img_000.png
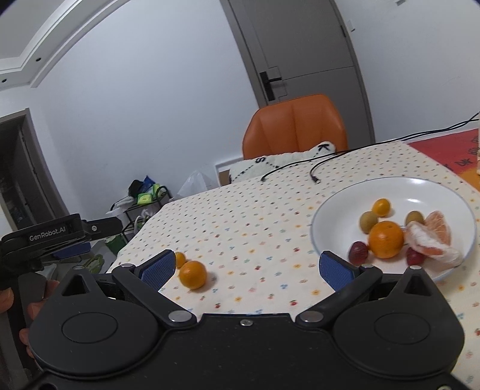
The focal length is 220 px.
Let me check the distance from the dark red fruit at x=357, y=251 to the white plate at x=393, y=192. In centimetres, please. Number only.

13.5

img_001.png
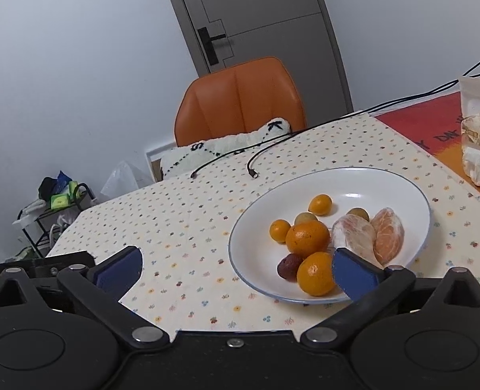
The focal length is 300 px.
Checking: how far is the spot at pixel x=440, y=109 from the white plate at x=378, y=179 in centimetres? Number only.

34.5

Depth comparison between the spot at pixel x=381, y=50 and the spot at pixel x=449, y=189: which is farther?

spot at pixel x=381, y=50

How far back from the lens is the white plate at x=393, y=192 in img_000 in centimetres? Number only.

27.5

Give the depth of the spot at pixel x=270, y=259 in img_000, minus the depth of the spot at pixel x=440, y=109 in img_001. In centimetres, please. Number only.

-20.8

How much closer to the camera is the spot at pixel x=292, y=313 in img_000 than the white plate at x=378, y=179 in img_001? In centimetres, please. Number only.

11.9

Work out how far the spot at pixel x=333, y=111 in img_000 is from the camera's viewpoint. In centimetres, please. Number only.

78.0

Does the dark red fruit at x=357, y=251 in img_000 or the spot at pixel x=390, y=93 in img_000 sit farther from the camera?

spot at pixel x=390, y=93 in img_000

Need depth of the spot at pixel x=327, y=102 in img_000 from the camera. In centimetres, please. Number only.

80.5

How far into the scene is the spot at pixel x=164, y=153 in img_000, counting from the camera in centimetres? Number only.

184.6

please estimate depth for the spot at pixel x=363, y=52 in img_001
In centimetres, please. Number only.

132.6

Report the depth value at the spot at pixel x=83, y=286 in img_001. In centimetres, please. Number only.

7.5

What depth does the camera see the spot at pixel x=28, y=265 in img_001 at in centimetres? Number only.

14.0

